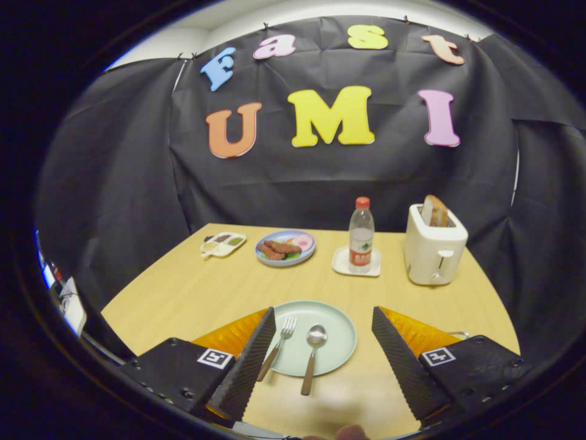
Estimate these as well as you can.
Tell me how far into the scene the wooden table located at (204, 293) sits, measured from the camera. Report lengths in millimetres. 468 millimetres
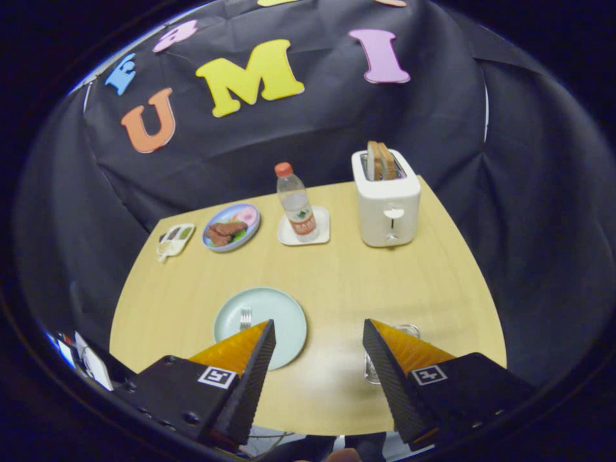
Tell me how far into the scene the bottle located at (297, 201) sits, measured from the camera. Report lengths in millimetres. 416 millimetres
